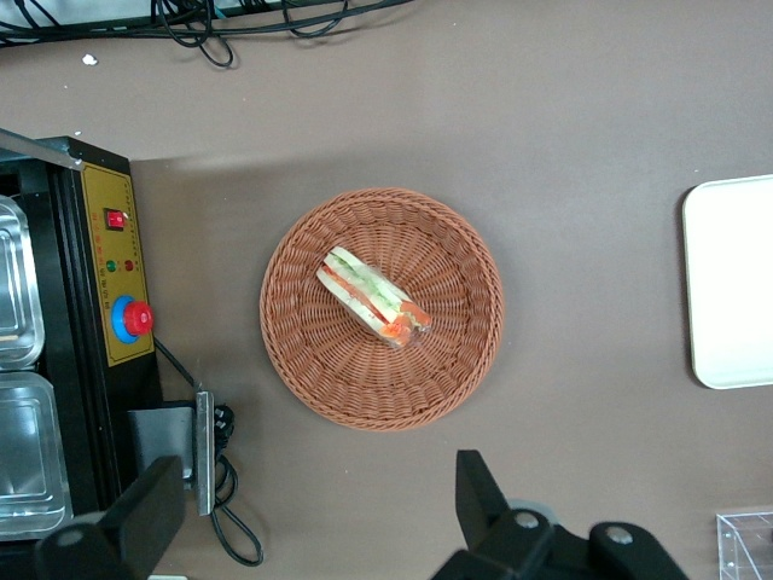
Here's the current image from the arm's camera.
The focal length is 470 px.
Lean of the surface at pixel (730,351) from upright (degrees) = 89
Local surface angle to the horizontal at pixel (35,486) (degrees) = 3
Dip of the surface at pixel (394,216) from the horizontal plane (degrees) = 58
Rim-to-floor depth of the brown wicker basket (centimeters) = 4.5
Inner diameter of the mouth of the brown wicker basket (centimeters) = 27.5
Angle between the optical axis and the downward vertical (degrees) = 5
